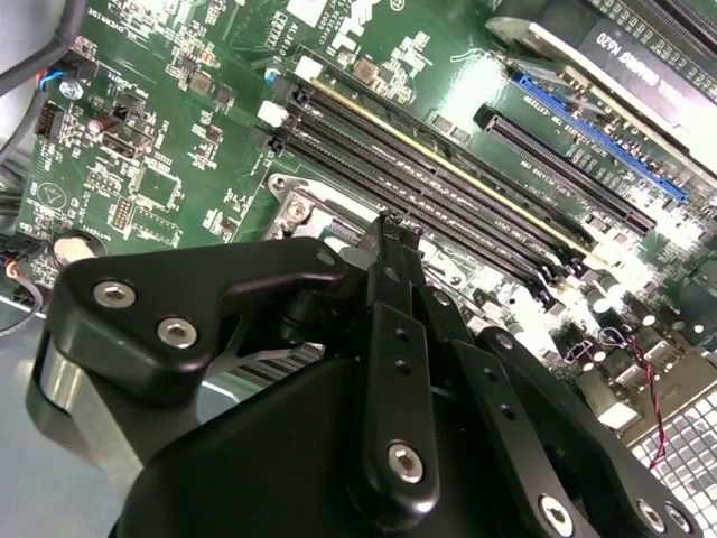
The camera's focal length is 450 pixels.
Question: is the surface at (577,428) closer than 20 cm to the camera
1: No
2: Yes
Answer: 2

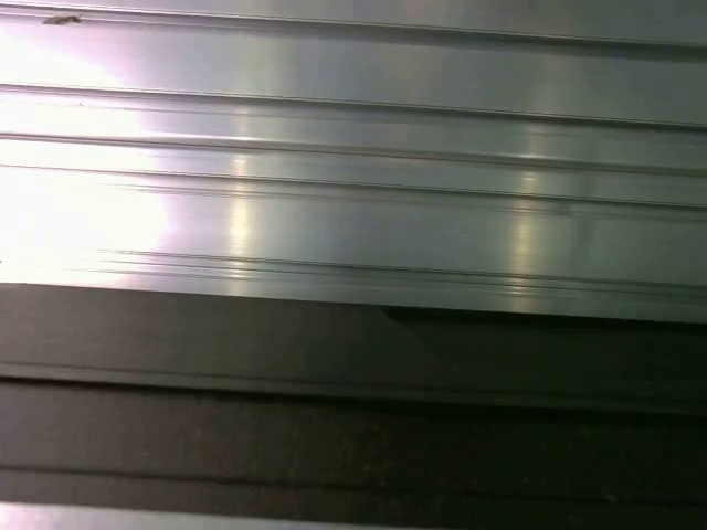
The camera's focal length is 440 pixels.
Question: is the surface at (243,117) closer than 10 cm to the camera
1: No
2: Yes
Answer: 1

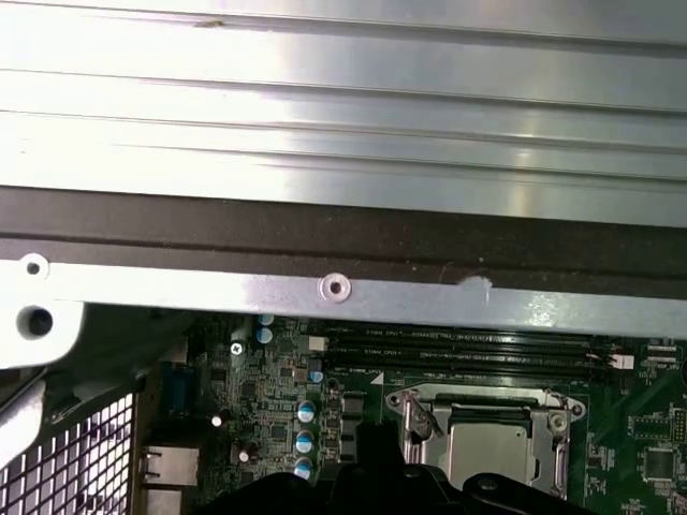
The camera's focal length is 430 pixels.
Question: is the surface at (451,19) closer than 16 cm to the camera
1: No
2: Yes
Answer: 1

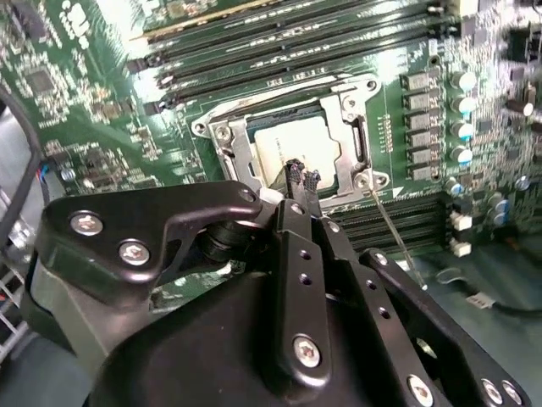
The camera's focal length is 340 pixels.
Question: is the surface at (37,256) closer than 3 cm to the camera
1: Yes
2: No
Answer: 2

